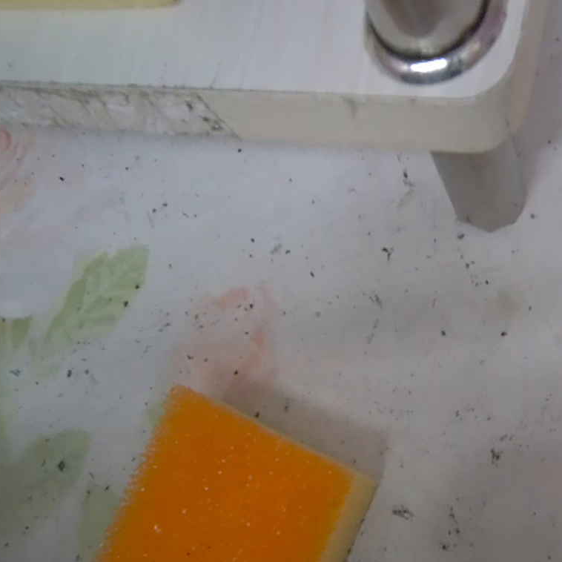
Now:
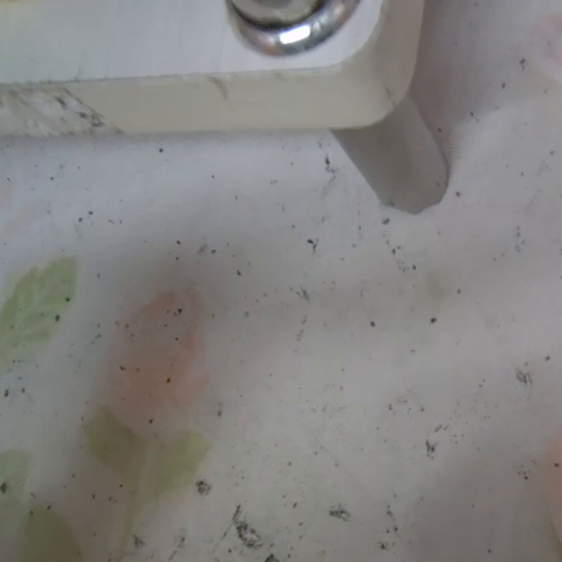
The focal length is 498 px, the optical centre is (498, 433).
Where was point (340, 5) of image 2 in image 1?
[478, 43]
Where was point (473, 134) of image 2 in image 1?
[549, 160]
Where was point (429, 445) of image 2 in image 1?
[494, 453]
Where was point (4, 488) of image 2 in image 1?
[62, 466]
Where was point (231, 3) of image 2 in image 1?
[374, 31]
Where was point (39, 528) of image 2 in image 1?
[96, 507]
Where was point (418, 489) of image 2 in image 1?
[481, 494]
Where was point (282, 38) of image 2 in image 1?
[418, 68]
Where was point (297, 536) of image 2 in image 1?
[359, 532]
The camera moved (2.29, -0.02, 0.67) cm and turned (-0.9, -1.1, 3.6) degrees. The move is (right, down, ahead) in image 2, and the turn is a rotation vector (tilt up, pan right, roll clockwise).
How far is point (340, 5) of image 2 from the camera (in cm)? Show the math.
Match in image 1: (478, 43)
Lens distortion: small, but non-square pixels can throw off triangulation
Estimated depth ≈ 9.4 cm
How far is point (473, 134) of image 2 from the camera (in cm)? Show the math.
Match in image 1: (549, 160)
Lens distortion: small, but non-square pixels can throw off triangulation
Estimated depth ≈ 15.9 cm
